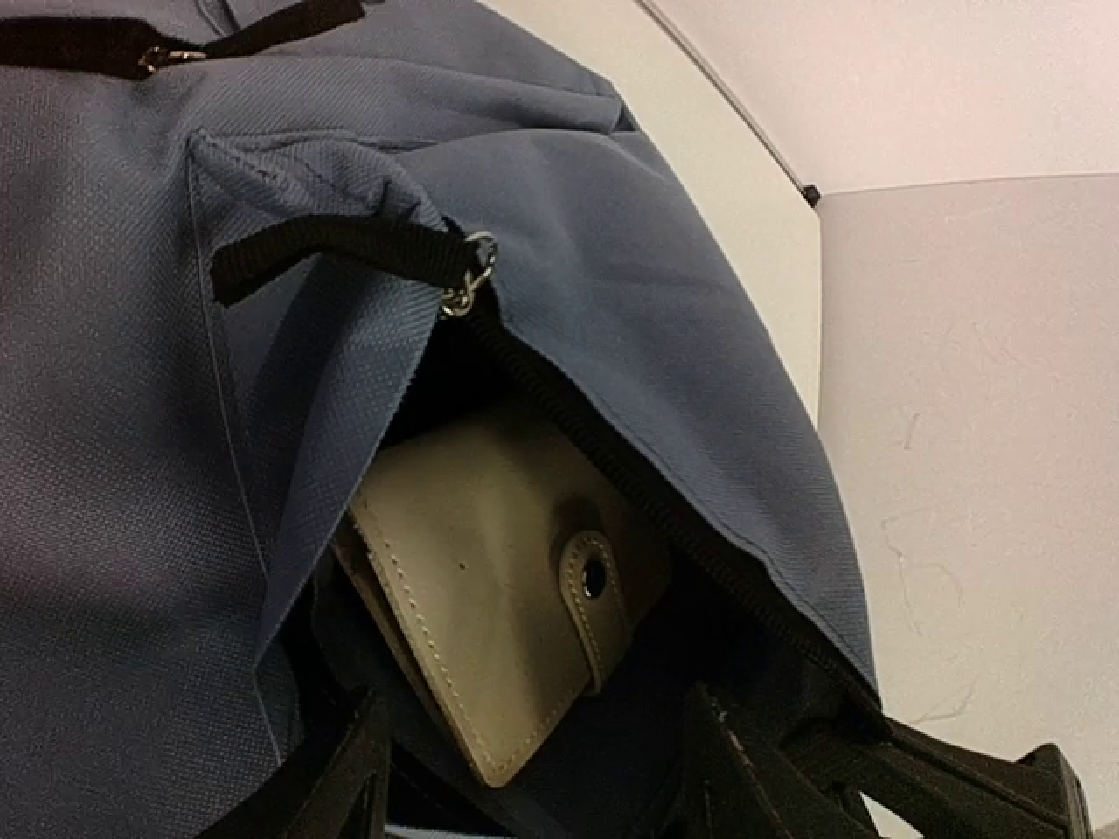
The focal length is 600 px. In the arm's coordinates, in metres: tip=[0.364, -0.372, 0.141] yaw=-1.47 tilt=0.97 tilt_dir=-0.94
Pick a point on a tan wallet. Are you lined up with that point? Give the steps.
Tan wallet: at (507, 572)
Going straight down, the gripper lands at: (456, 673)
Gap right in the image ~ 0.018 m
Gap up in the image ~ 0.016 m
Image right, in the arm's axes = (cos(yaw), sin(yaw)) = (cos(-1.47), sin(-1.47)) = (0.101, -0.995)
Image up, in the arm's axes = (-sin(yaw), cos(yaw)) = (0.995, 0.101)
Move = gap right * image right + gap up * image up = 0.018 * (0.101, -0.995) + 0.016 * (0.995, 0.101) = (0.018, -0.016) m
Target = tip + move = (0.364, -0.372) + (0.018, -0.016) = (0.382, -0.388) m
Distance to move = sqrt(0.018**2 + (-0.016)**2) = 0.024 m
Lined up (within 0.02 m)? 0.024 >= 0.02, so no
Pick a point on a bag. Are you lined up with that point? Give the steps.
Bag: at (312, 231)
Going straight down, the gripper lands at: (456, 673)
Gap right in the image ~ -0.027 m
Gap up in the image ~ 0.080 m
Image right, in the arm's axes = (cos(yaw), sin(yaw)) = (cos(-1.47), sin(-1.47)) = (0.101, -0.995)
Image up, in the arm's axes = (-sin(yaw), cos(yaw)) = (0.995, 0.101)
Move = gap right * image right + gap up * image up = -0.027 * (0.101, -0.995) + 0.080 * (0.995, 0.101) = (0.077, 0.035) m
Target = tip + move = (0.364, -0.372) + (0.077, 0.035) = (0.441, -0.337) m
Distance to move = sqrt(0.077**2 + 0.035**2) = 0.085 m
Lined up (within 0.02 m)? 0.085 >= 0.02, so no
